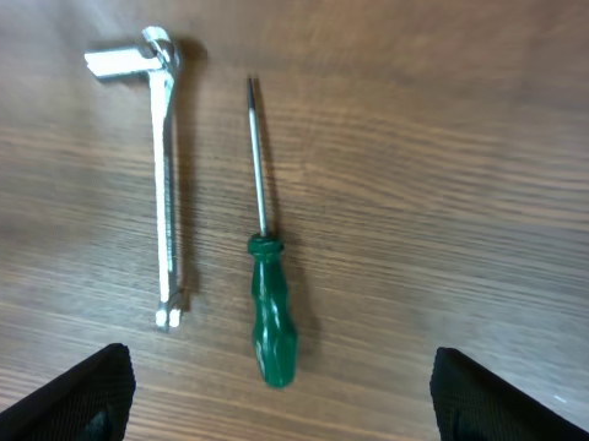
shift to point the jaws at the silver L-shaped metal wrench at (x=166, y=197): Left by 51 mm / up by 7 mm
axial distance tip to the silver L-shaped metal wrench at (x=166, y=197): 90 mm
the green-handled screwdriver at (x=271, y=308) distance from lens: 172 mm
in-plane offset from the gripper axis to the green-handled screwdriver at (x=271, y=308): Left by 5 mm / down by 35 mm
